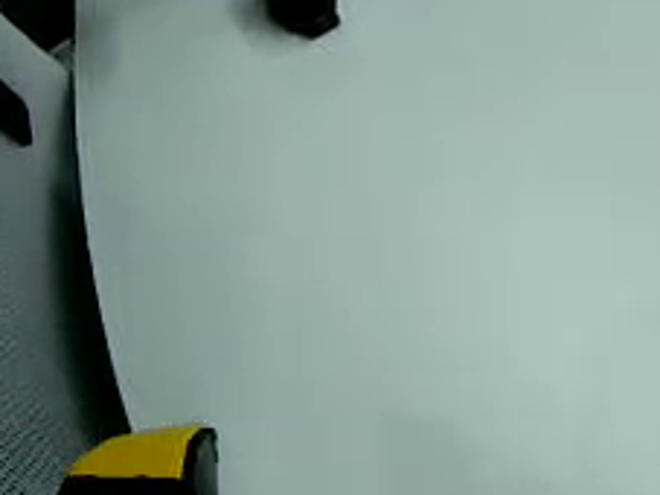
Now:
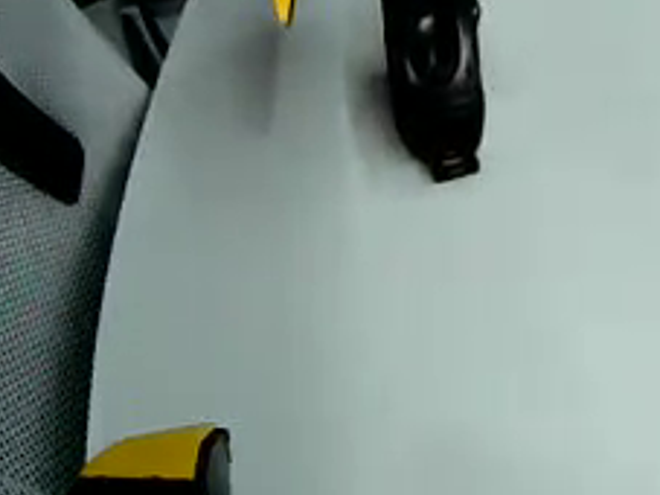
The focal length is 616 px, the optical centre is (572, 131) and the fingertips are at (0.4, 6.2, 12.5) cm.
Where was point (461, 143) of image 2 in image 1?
[324, 7]
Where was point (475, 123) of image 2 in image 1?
out of view
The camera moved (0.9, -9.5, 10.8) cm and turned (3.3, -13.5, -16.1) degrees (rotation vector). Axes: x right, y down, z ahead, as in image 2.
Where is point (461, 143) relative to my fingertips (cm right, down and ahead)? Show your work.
Match in image 1: (324, 7)
Lens distortion: too large to triangulate
Depth ≈ 29.5 cm
Right of the camera = (x - centre x) * depth / focal length = (461 - 572) * 29.5 / 616 = -5.3 cm
Down from the camera = (y - centre y) * depth / focal length = (143 - 131) * 29.5 / 616 = 0.6 cm
From the fingertips = (right, down, depth) - fingertips = (-5.3, 0.6, 29.5) - (0.4, 6.2, 12.5) = (-5.7, -5.6, 17.0) cm
Would closing now pinch that exact spot? no
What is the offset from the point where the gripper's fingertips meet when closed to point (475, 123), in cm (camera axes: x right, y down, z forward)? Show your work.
Match in image 1: out of view, so can't triangulate
Depth ≈ 29.1 cm
Right of the camera = (x - centre x) * depth / focal length = (475 - 572) * 29.1 / 616 = -4.6 cm
Down from the camera = (y - centre y) * depth / focal length = (123 - 131) * 29.1 / 616 = -0.4 cm
From the fingertips = (right, down, depth) - fingertips = (-4.6, -0.4, 29.1) - (0.4, 6.2, 12.5) = (-5.0, -6.6, 16.6) cm
Would closing now pinch that exact spot? no
